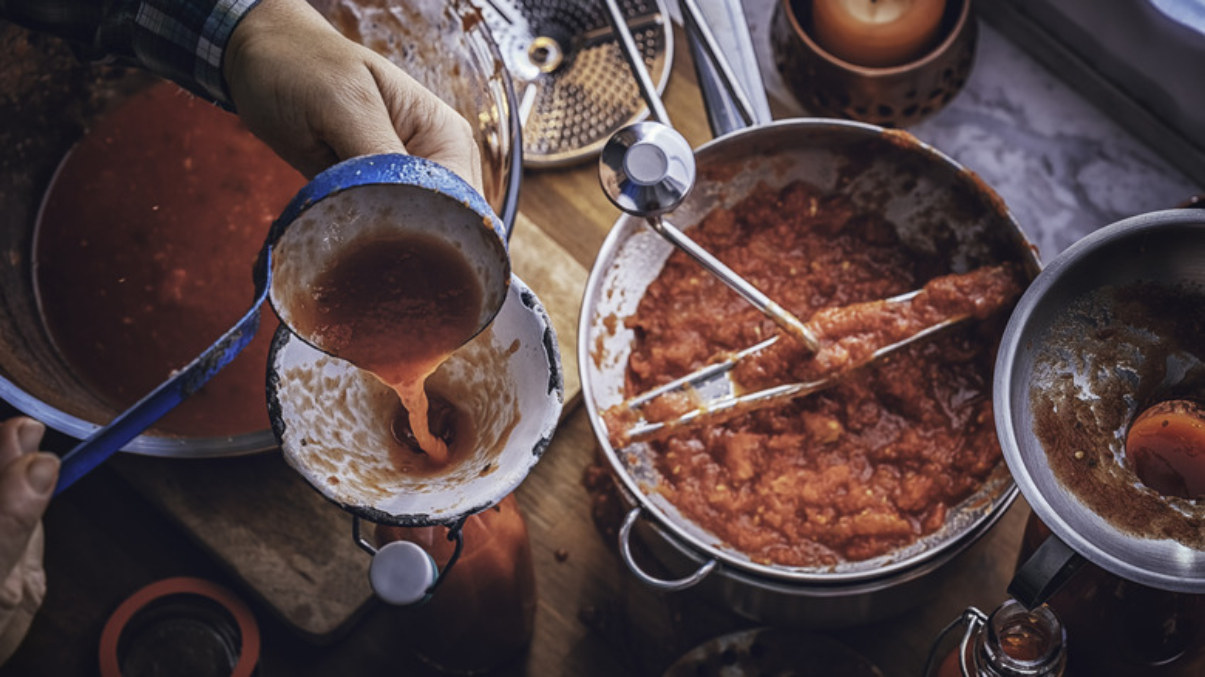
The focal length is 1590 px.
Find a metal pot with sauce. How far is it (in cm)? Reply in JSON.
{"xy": [916, 231], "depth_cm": 86.2}
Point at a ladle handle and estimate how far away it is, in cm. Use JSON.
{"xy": [162, 394], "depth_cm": 62.2}
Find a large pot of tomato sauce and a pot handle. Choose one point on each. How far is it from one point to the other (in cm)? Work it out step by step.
Large pot of tomato sauce: at (842, 444), depth ≈ 83.6 cm
Pot handle: at (646, 575), depth ≈ 77.6 cm
Gap in the image plane ≈ 12.1 cm
Depth gap = 83.6 - 77.6 = 6.0 cm
Straight-line distance = sqrt(gap in the image plane^2 + depth gap^2) = sqrt(12.1^2 + 6.0^2) = 13.5 cm
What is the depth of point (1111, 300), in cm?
74.0
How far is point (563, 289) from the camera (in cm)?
88.8
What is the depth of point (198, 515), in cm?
85.9
